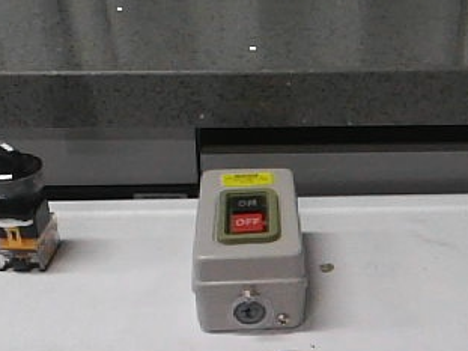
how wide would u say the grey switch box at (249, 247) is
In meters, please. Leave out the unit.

0.06

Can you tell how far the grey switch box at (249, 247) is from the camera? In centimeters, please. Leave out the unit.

38

